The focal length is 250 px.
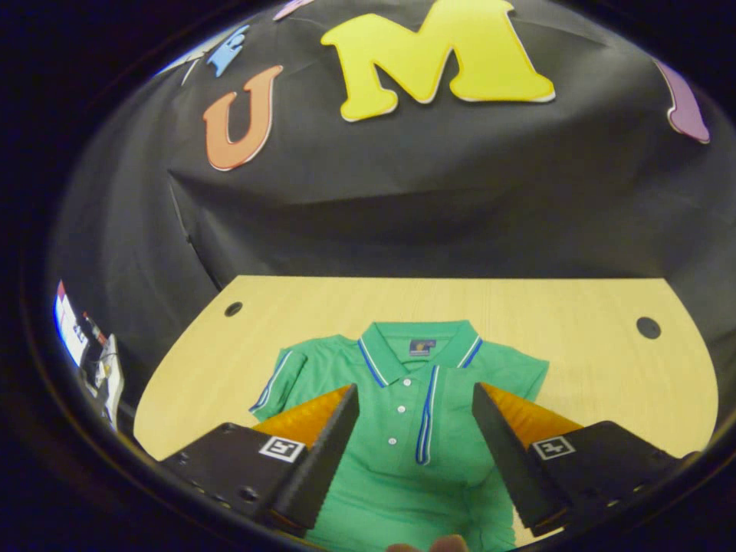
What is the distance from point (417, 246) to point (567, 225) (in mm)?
291

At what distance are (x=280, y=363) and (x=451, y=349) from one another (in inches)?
9.65

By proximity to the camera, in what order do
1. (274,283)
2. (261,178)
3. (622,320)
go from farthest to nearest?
1. (274,283)
2. (261,178)
3. (622,320)

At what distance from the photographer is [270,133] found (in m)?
0.42

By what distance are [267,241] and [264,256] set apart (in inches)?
3.00

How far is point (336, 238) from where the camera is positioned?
548 mm

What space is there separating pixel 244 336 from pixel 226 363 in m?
0.07

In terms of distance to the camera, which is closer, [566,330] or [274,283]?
[566,330]

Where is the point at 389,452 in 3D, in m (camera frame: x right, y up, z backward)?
(0.011, -0.214, -0.199)

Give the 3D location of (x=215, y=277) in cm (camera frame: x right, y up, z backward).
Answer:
(-59.3, 0.0, -80.8)

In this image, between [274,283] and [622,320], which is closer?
[622,320]

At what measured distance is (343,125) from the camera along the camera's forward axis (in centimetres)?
36.1

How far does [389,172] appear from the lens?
390mm

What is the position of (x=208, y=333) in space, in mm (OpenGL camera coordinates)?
(-379, -143, -467)

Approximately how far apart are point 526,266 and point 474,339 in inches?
8.59

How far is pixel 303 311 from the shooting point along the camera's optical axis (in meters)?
0.46

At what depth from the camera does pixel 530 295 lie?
345 millimetres

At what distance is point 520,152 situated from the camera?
0.27m

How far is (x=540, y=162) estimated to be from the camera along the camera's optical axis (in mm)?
261

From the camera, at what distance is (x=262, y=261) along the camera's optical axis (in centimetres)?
72.1

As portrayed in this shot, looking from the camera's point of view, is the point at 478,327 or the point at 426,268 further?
the point at 426,268

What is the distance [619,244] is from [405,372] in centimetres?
45.0

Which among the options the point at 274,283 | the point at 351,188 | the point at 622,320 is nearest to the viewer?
the point at 622,320
